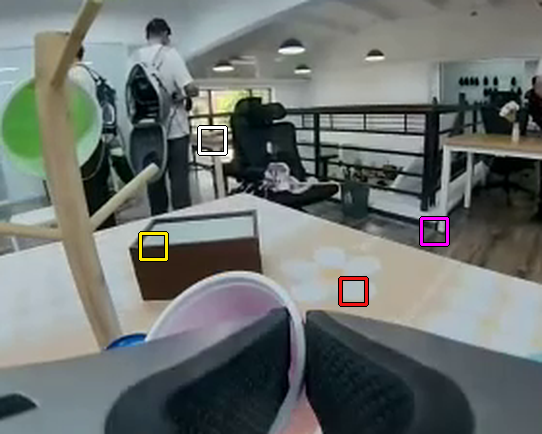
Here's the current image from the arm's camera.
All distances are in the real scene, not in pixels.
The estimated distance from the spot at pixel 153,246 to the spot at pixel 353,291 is 31 centimeters.
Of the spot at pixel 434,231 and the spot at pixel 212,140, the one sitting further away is the spot at pixel 212,140.
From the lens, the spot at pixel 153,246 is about 44 centimeters away.
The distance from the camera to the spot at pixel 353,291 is 45 centimeters.
